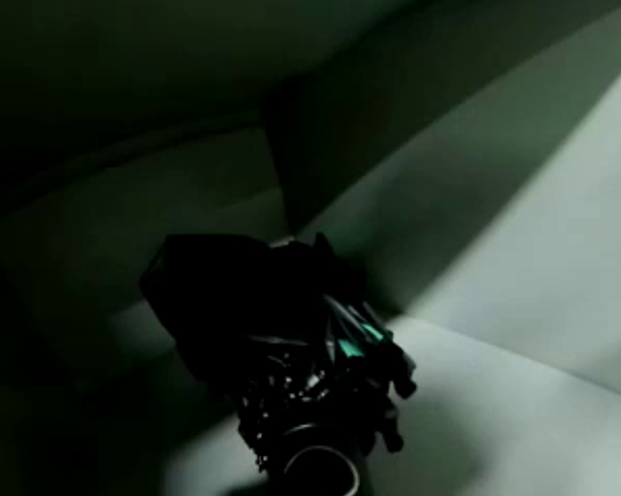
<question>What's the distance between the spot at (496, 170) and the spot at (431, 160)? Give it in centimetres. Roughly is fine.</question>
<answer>About 4 cm.</answer>
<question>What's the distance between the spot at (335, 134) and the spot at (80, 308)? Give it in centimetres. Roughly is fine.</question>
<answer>About 27 cm.</answer>
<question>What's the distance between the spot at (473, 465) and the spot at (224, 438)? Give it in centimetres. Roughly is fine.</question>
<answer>About 13 cm.</answer>
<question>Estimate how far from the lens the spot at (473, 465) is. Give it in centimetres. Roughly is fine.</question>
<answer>It's roughly 10 cm from the lens.</answer>
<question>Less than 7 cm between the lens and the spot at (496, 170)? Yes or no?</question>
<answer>No</answer>
